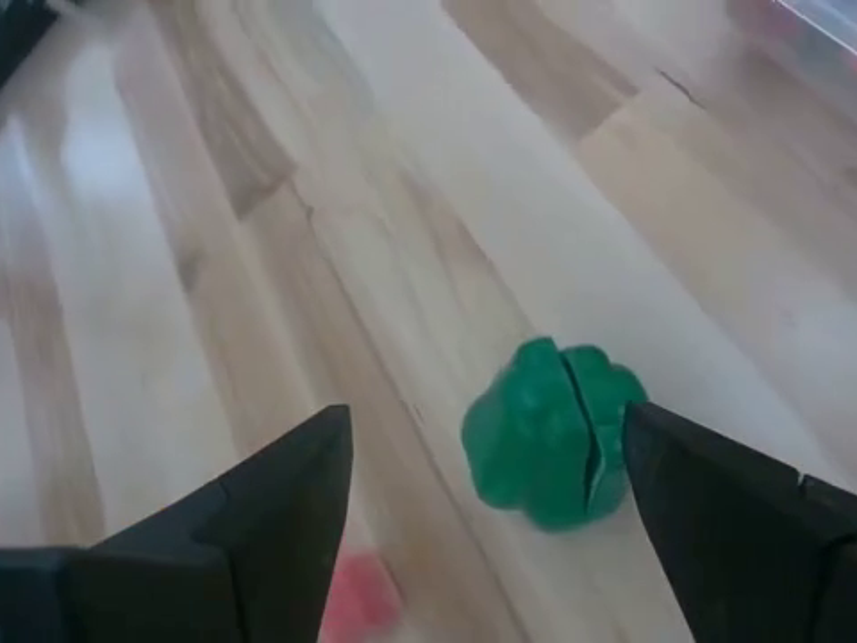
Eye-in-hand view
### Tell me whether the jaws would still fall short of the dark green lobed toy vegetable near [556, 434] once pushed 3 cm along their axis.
no

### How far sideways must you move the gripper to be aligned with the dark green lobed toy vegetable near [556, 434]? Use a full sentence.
In the left-right direction, the dark green lobed toy vegetable near [556, 434] is displaced from the claw by 0.6 in right.

